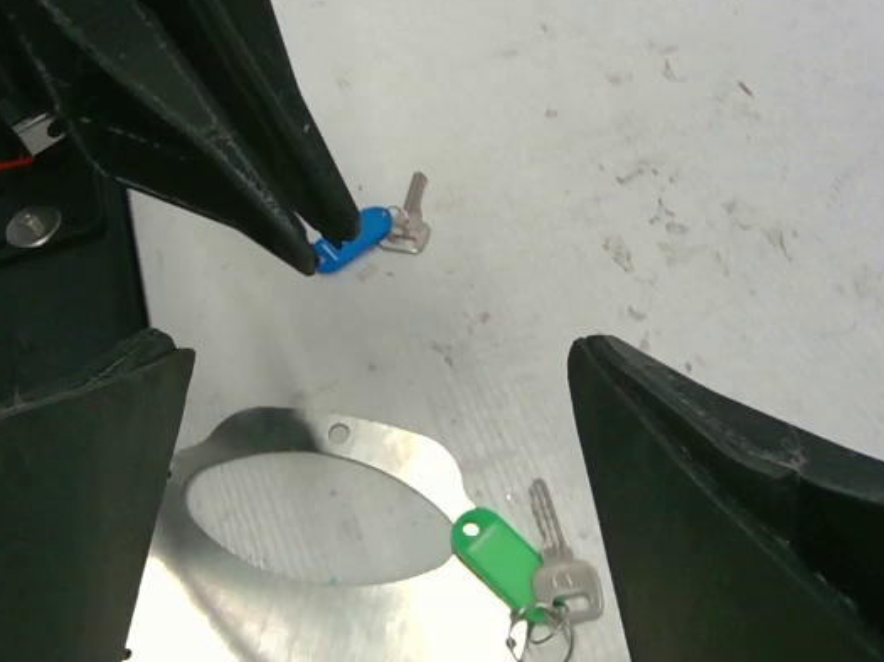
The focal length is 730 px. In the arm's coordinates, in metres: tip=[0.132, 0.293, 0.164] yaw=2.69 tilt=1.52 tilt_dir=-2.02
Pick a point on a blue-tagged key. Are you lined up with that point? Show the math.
Blue-tagged key: pixel (378, 223)
Spot straight below the gripper: (429, 562)
Gap right in the image ≈ -0.020 m
Gap up in the image ≈ 0.165 m
Image right, in the arm's axes = (cos(yaw), sin(yaw)) = (cos(2.69), sin(2.69)) = (-0.900, 0.436)
Image up, in the arm's axes = (-sin(yaw), cos(yaw)) = (-0.436, -0.900)
Move = gap right * image right + gap up * image up = -0.020 * (-0.900, 0.436) + 0.165 * (-0.436, -0.900) = (-0.054, -0.157) m
New position = tip + move = (0.132, 0.293) + (-0.054, -0.157) = (0.078, 0.136) m
Distance to move = sqrt((-0.054)^2 + (-0.157)^2) = 0.166 m
Lined up (within 0.02 m)? 0.166 >= 0.02, so no
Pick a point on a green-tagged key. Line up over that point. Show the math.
Green-tagged key: pixel (492, 548)
Spot straight below the gripper: (429, 562)
Gap right in the image ≈ 0.025 m
Gap up in the image ≈ 0.003 m
Image right, in the arm's axes = (cos(yaw), sin(yaw)) = (cos(2.69), sin(2.69)) = (-0.900, 0.436)
Image up, in the arm's axes = (-sin(yaw), cos(yaw)) = (-0.436, -0.900)
Move = gap right * image right + gap up * image up = 0.025 * (-0.900, 0.436) + 0.003 * (-0.436, -0.900) = (-0.024, 0.008) m
New position = tip + move = (0.132, 0.293) + (-0.024, 0.008) = (0.108, 0.301) m
Distance to move = sqrt((-0.024)^2 + 0.008^2) = 0.025 m
Lined up to begin with (within 0.02 m)? 0.025 >= 0.02, so no
